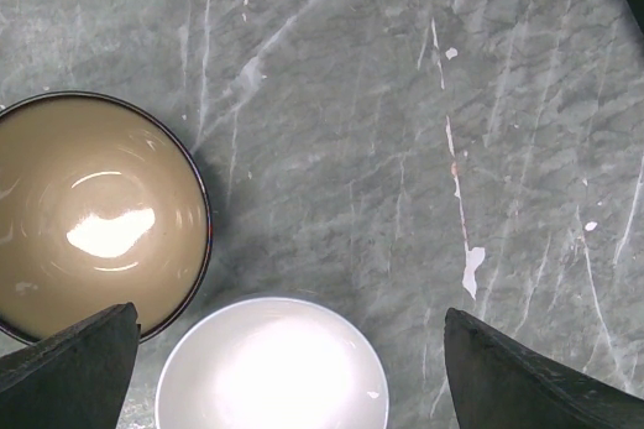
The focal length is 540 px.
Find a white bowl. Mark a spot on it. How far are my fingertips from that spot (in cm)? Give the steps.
Where the fingertips would meet: at (288, 319), depth: about 14.9 cm
White bowl: at (273, 386), depth: about 32.0 cm
Forward = object depth - fingertip depth = 32.0 - 14.9 = 17.1 cm
Right of the fingertips: about -1.6 cm
Down from the fingertips: about 6.0 cm
Distance = sqrt(forward^2 + right^2 + down^2) = sqrt(17.1^2 + (-1.6)^2 + 6.0^2) = 18.2 cm
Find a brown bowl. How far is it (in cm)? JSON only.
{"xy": [77, 228], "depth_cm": 29.6}
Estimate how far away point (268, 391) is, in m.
0.320
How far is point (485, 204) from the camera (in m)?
0.335
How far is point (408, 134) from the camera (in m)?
0.325
